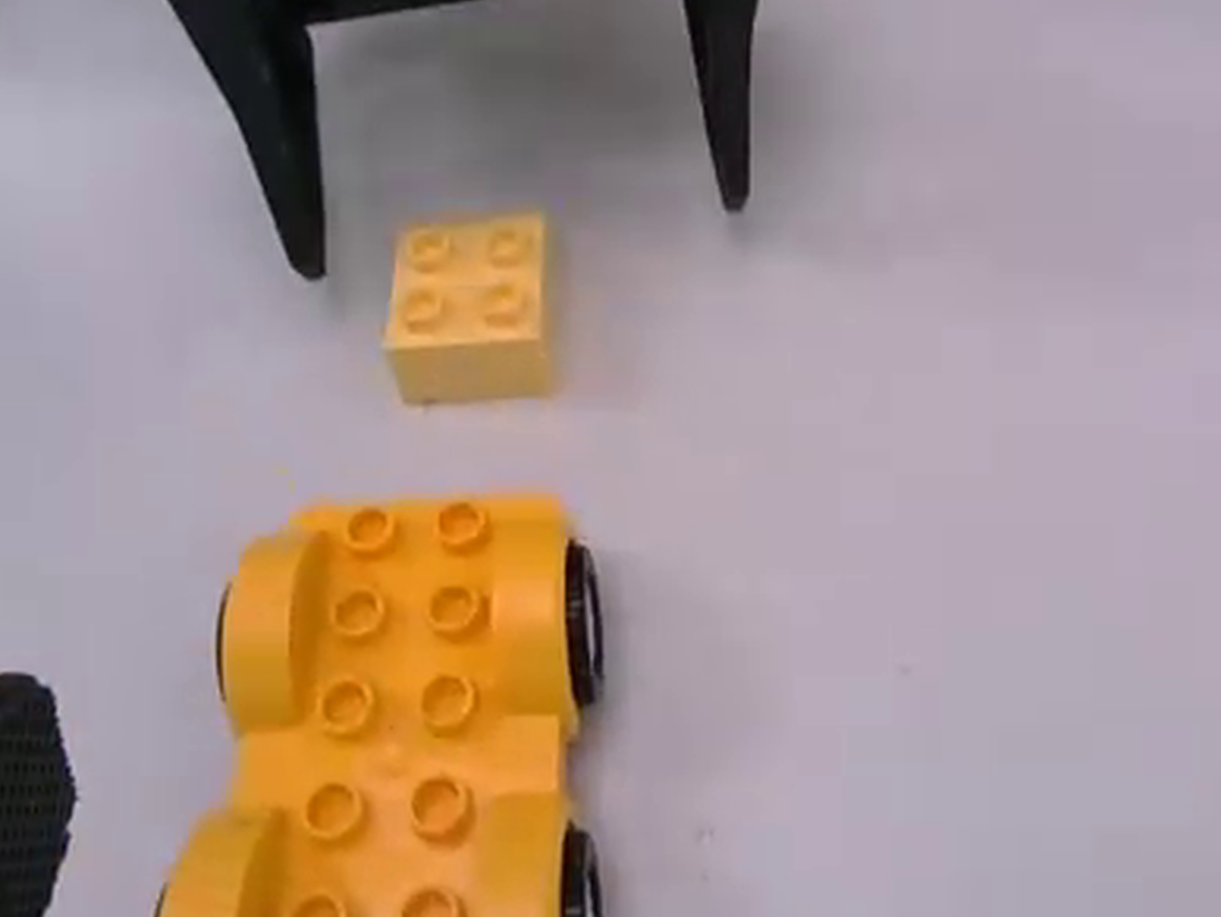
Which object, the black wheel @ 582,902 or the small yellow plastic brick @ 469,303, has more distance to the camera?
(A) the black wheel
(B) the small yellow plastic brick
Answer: (B)
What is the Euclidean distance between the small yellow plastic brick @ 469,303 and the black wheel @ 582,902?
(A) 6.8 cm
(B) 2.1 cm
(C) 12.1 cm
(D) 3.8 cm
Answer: (C)
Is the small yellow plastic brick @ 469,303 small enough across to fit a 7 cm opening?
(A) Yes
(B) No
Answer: (A)
